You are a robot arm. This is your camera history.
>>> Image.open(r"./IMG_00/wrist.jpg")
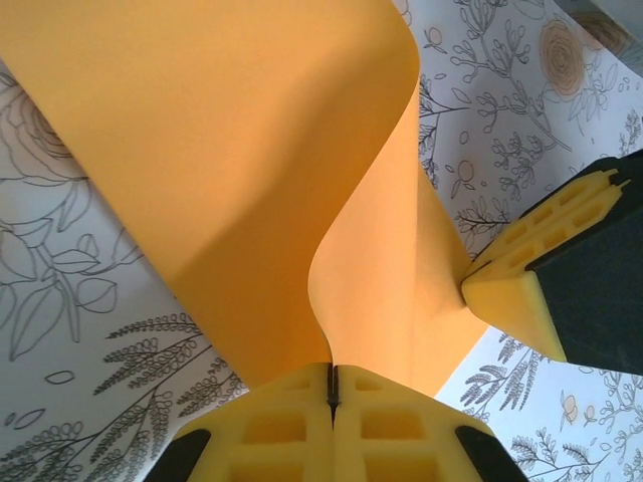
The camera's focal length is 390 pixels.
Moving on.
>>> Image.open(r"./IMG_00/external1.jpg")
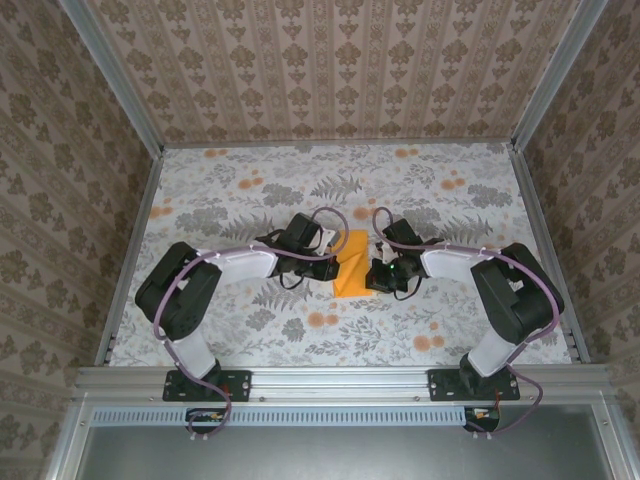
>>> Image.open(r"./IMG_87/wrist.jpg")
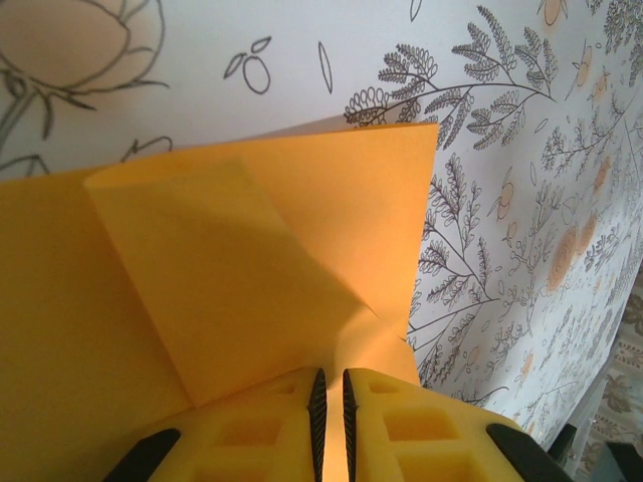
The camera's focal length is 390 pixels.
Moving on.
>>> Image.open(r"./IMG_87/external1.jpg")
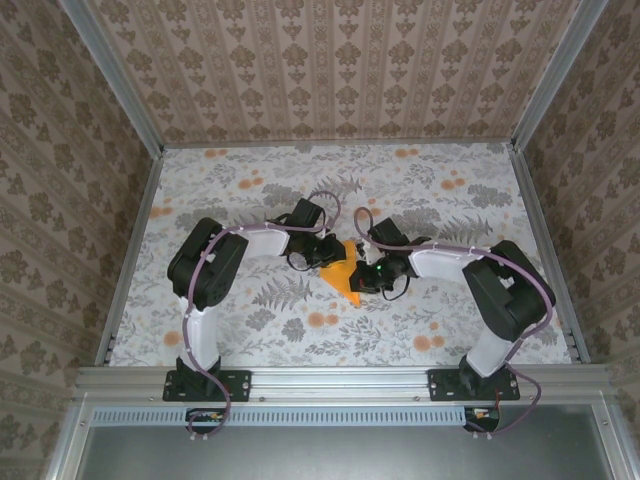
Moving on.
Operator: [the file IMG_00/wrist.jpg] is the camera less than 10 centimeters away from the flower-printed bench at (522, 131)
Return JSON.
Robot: {"estimate": false}
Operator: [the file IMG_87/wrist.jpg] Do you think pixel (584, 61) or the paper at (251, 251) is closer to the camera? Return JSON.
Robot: {"estimate": "paper at (251, 251)"}
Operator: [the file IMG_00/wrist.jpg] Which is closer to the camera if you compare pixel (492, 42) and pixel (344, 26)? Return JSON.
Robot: {"estimate": "pixel (344, 26)"}
